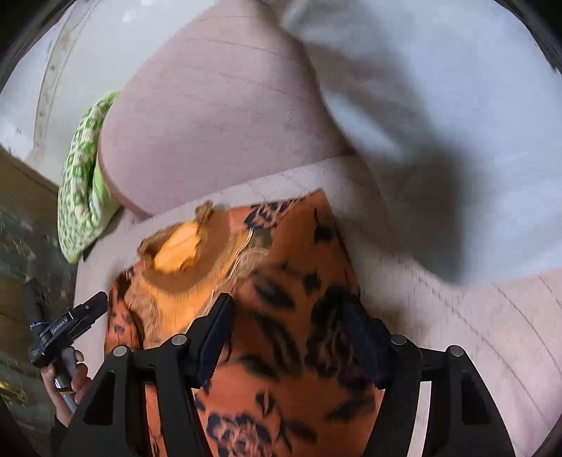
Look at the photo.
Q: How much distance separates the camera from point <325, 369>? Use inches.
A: 3.8 inches, roughly.
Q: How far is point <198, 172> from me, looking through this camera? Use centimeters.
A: I'd estimate 25.2 centimeters.
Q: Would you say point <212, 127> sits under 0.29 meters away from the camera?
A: yep
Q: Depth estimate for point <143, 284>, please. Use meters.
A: It's about 0.242 meters away.
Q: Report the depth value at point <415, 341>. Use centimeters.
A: Roughly 10.5 centimeters from the viewpoint.
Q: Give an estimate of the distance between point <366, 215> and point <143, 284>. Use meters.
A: About 0.279 meters.
